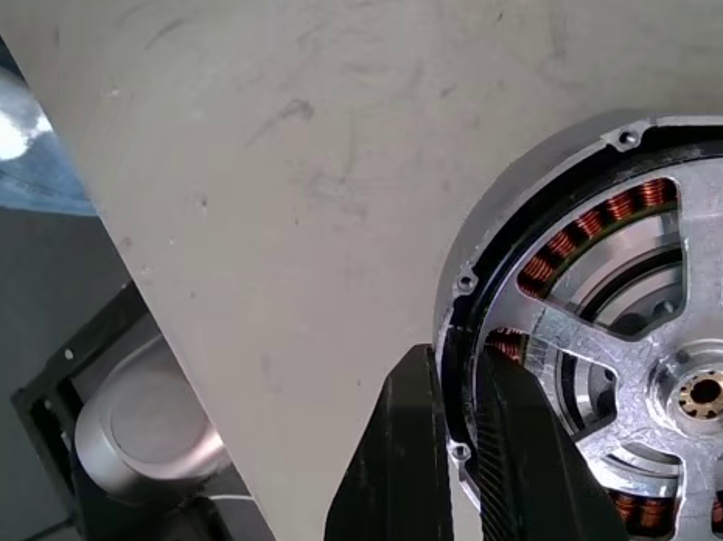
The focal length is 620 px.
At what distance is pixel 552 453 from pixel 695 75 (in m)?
0.114

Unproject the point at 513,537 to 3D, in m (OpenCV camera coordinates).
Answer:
(0.016, 0.028, 0.065)

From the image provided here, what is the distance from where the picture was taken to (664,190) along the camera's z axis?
92 mm

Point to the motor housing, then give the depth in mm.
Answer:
(663, 384), 95 mm

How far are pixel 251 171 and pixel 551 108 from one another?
94 millimetres

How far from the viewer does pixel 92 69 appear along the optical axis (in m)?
0.223

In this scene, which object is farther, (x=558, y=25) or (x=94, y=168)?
(x=94, y=168)

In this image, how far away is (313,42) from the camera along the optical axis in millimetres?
187

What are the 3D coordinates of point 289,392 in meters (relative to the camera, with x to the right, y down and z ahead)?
(-0.022, 0.038, 0.194)

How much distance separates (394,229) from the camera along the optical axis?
0.586ft

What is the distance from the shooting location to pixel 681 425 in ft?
0.317

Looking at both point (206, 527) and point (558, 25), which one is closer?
point (558, 25)

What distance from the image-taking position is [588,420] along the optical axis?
0.341 feet

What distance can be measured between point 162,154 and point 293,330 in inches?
3.04

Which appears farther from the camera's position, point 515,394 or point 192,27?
point 192,27

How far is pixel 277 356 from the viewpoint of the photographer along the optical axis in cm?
19.5

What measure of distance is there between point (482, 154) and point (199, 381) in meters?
0.119

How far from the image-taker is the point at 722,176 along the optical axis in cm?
8.6
